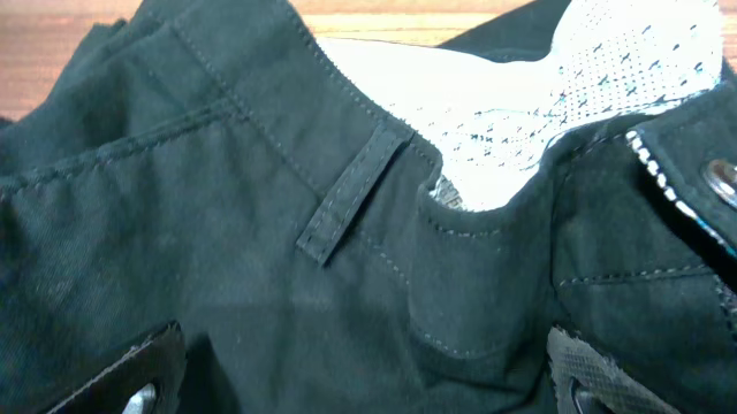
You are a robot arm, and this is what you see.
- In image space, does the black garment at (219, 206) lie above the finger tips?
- yes
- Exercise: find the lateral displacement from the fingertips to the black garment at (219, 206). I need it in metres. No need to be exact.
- left 0.04 metres
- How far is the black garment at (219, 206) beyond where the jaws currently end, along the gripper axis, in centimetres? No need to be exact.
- 3 centimetres
